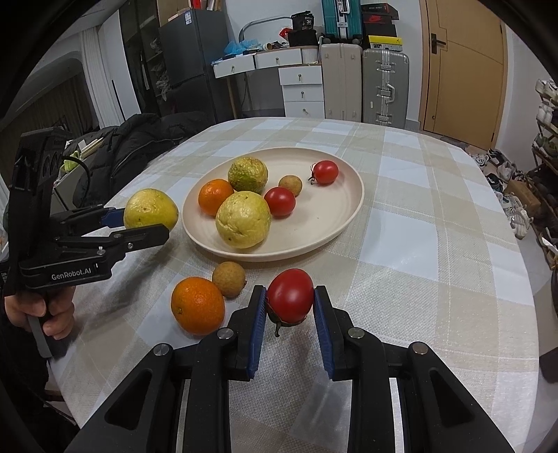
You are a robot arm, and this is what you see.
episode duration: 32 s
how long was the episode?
The episode lasted 32 s.
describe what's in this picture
A black gripper is over a pale table with a round bowl of fruit and some loose fruit, while a second hand-held gripper on the left holds a yellowish fruit.
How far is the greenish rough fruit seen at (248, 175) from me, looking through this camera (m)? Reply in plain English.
The distance between the lens and the greenish rough fruit seen at (248, 175) is 0.221 m.
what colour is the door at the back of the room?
Light brown
